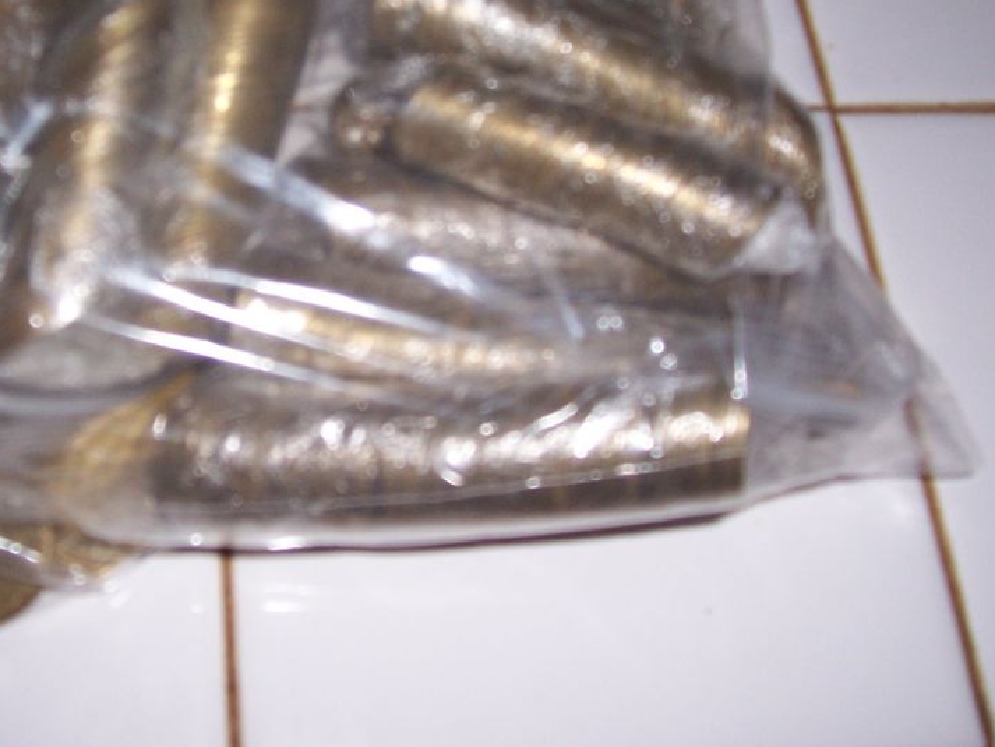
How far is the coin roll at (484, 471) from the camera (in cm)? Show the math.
Opposite edges: (149, 463), (744, 459)
Real size ~ 8.4 cm
Size in pixels = sqrt((744 - 149)**2 + (463 - 459)**2) = 595 px
Focal length ~ 1370 px
Depth = focal length * real size / size in pixels = 1370 * 8.4 / 595 = 19.3 cm
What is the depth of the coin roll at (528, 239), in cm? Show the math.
Opposite edges: (321, 204), (717, 293)
Real size ~ 6.2 cm
Size in pixels = sqrt((717 - 321)**2 + (293 - 204)**2) = 406 px
Depth = focal length * real size / size in pixels = 1370 * 6.2 / 406 = 20.9 cm
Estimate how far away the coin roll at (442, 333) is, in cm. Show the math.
Opposite edges: (233, 292), (708, 372)
Real size ~ 7.1 cm
Size in pixels = sqrt((708 - 233)**2 + (372 - 292)**2) = 482 px
Depth = focal length * real size / size in pixels = 1370 * 7.1 / 482 = 20.2 cm
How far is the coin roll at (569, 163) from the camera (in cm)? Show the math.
Opposite edges: (347, 88), (804, 259)
Real size ~ 7.3 cm
Size in pixels = sqrt((804 - 347)**2 + (259 - 88)**2) = 488 px
Depth = focal length * real size / size in pixels = 1370 * 7.3 / 488 = 20.5 cm
